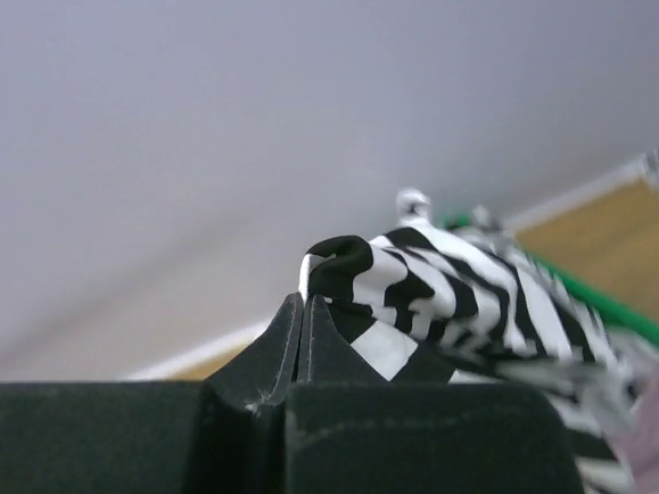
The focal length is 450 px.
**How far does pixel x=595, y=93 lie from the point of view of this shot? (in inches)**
17 in

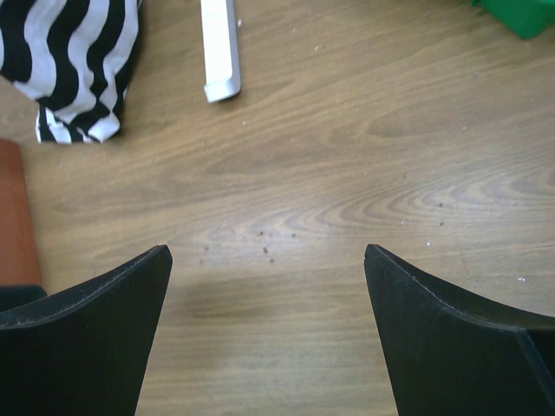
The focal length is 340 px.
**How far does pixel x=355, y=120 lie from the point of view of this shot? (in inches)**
12 in

